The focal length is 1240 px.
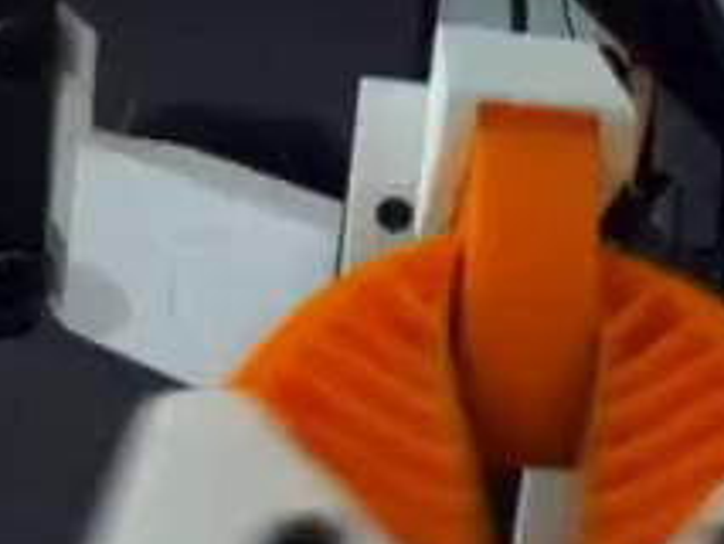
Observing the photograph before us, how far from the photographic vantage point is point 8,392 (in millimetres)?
2446

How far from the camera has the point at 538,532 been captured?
30.0 centimetres

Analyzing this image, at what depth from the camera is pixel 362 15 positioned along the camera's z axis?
3165mm

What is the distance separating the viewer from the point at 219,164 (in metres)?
0.335

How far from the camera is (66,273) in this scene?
34.7 centimetres

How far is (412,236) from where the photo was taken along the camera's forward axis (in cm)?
28.7

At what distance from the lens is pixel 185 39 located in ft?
10.178

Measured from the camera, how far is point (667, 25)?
29.52 inches

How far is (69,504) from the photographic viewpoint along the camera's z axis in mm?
2291

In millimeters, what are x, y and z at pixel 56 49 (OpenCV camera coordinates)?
(-79, -58, 330)
